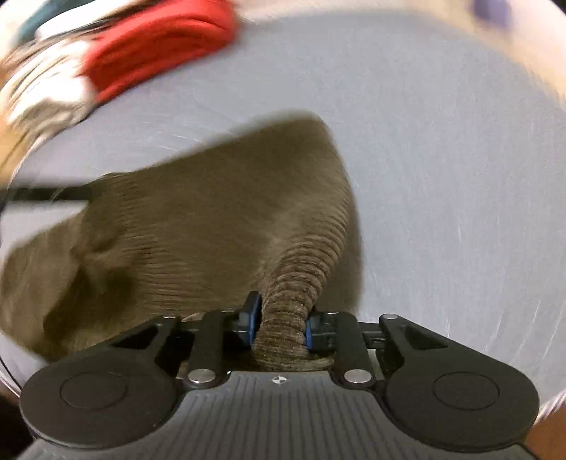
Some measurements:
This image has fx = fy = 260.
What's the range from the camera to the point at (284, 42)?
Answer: ~0.736 m
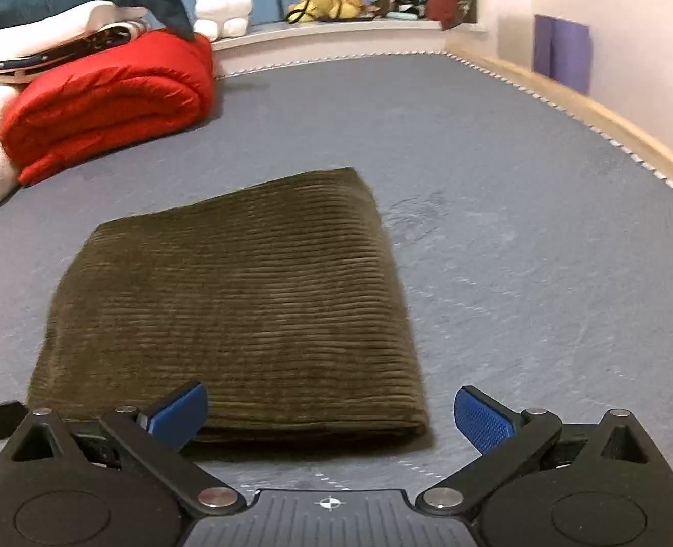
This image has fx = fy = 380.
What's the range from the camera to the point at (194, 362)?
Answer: ~0.239 m
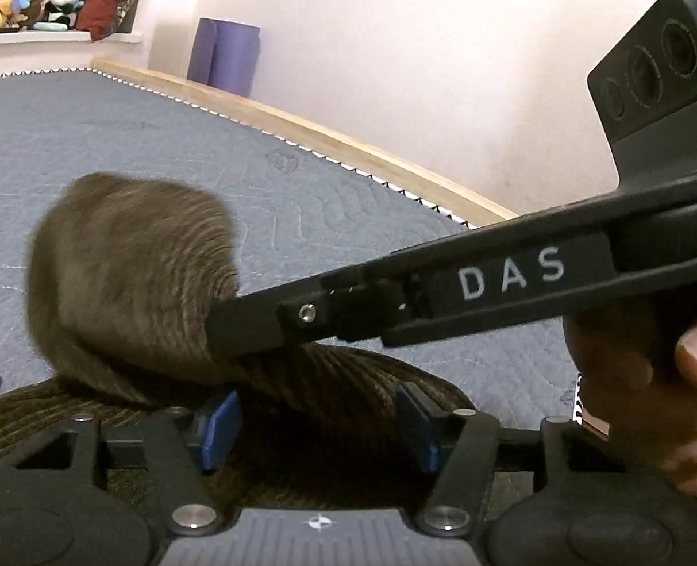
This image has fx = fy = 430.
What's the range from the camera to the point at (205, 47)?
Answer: ~1.110 m
